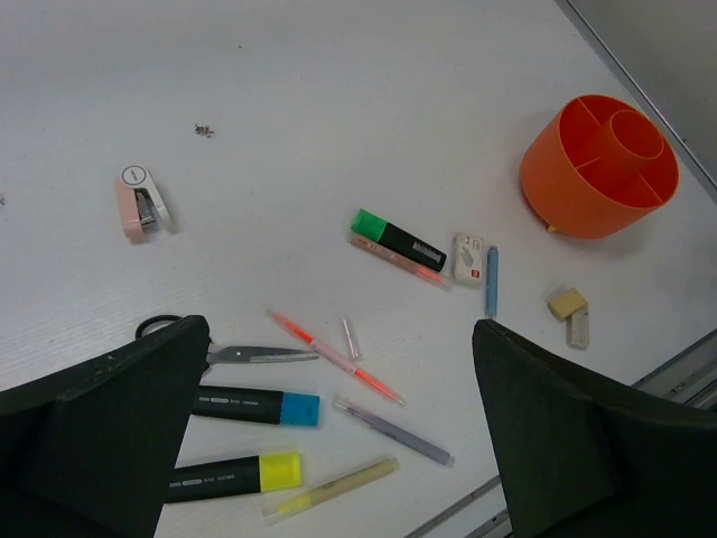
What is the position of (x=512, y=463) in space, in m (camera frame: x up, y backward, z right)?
(-0.048, -0.112, 0.041)

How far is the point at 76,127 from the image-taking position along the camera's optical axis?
17.07 inches

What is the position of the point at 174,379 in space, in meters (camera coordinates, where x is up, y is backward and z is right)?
(-0.029, -0.123, -0.051)

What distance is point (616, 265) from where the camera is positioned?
0.523 m

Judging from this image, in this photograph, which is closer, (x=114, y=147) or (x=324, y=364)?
(x=324, y=364)

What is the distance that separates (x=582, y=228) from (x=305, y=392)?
34.7 centimetres

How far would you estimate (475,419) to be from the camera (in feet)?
1.354

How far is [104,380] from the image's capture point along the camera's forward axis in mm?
89

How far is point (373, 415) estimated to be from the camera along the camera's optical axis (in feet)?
1.273

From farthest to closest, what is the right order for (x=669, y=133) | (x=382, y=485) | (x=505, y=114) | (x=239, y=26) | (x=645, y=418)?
(x=669, y=133) > (x=505, y=114) > (x=239, y=26) > (x=382, y=485) > (x=645, y=418)

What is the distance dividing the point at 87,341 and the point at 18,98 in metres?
0.266

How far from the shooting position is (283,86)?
0.511 meters

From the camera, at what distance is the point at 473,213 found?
50.3 cm

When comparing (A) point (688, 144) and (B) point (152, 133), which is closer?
(B) point (152, 133)

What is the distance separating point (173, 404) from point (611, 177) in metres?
0.488

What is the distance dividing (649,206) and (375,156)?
11.75 inches

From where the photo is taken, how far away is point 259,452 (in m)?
0.361
